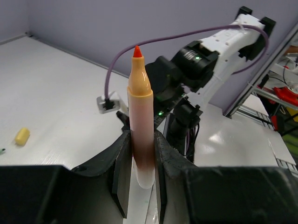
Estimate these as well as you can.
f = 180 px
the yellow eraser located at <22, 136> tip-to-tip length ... 4.4 cm
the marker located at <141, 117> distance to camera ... 11.8 cm
